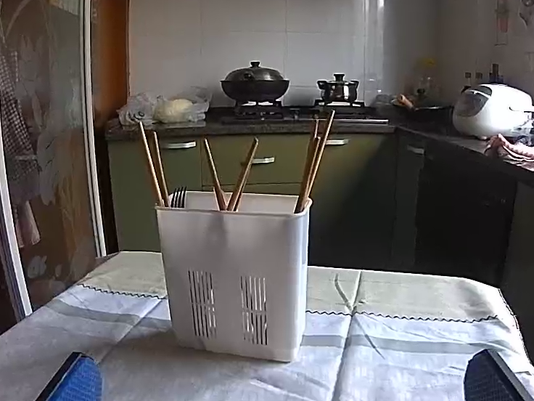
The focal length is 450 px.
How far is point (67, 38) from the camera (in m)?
1.305
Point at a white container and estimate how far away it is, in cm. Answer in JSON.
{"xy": [235, 269], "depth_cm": 41.3}
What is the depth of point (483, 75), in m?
1.922
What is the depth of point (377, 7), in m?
2.225
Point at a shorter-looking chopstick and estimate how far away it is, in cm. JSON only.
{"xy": [223, 203], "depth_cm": 42.9}
